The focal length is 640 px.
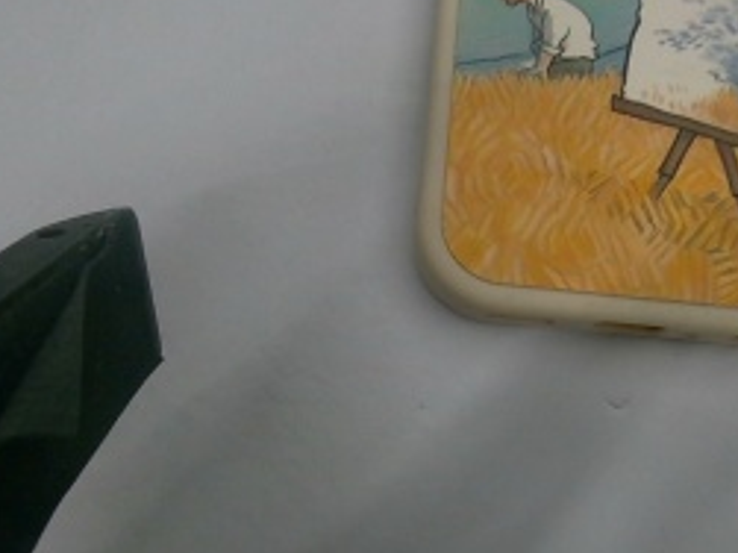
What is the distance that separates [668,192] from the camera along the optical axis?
0.113 m

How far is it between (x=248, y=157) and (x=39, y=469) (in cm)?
7.6

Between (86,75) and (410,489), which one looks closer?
(410,489)

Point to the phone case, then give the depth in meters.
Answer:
(627,139), 0.116 meters

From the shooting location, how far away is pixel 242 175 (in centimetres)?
12.8

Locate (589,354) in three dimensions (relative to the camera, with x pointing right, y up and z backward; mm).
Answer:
(42, -15, -117)

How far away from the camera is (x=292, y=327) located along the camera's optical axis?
0.119 m

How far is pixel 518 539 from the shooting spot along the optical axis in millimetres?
108

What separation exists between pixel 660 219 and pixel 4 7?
138 mm

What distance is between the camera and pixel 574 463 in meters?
0.111

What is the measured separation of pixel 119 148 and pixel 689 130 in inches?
4.38

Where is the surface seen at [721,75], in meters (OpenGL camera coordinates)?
(0.071, 0.041, -0.120)

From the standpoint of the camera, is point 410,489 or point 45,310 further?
point 410,489

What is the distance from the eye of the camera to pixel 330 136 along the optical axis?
13.0 centimetres

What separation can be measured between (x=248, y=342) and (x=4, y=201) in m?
0.054

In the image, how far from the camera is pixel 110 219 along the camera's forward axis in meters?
0.084

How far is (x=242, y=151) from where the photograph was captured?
0.424 ft
